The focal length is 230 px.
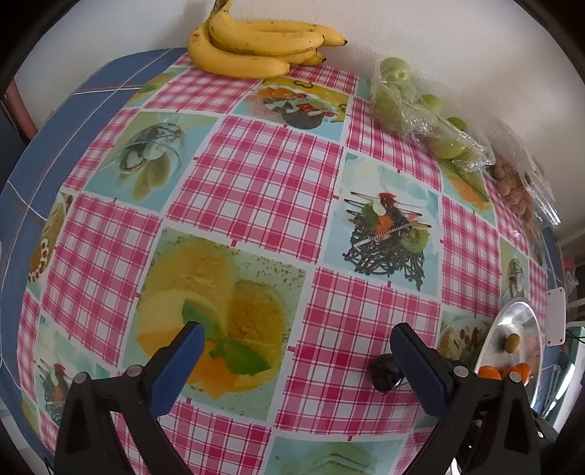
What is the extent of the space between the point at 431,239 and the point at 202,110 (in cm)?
27.5

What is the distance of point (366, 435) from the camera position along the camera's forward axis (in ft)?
0.44

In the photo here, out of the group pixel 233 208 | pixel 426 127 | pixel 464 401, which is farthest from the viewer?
pixel 426 127

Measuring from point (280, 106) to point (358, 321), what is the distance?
0.23m

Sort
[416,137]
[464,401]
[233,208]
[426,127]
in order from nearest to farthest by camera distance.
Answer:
[464,401], [233,208], [426,127], [416,137]

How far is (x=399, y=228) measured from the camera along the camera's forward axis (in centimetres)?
19.0

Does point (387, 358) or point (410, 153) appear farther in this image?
point (410, 153)

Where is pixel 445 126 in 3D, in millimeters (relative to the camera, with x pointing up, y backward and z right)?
(145, -179, 166)

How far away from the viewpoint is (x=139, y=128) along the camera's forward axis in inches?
6.85

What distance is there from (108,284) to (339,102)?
0.32 meters

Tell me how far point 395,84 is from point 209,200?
0.27m

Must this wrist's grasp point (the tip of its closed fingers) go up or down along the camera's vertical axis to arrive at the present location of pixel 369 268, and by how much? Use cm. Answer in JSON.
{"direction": "up", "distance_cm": 2.6}

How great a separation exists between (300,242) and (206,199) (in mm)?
83

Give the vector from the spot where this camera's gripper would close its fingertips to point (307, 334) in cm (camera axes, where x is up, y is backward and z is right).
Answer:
(-1.9, -2.0, 0.8)

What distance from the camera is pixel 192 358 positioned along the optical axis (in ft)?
0.30

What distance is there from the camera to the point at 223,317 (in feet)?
0.47

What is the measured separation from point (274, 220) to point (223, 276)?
0.185 feet

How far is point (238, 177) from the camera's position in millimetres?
175

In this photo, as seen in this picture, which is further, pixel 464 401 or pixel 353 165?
pixel 353 165

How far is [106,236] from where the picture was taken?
14.1 cm

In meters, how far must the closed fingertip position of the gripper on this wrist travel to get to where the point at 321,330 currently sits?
0.03

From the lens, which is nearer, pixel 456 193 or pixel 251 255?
pixel 251 255

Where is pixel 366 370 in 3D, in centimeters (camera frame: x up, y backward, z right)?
(-8.7, -15.0, 5.4)

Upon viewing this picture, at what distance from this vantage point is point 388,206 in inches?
7.63

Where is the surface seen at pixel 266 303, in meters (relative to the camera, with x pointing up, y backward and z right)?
(-0.032, -0.152, -0.021)

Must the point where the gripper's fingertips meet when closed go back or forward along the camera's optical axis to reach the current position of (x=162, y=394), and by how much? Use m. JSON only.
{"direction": "back", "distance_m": 0.070}

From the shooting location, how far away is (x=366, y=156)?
0.674 ft
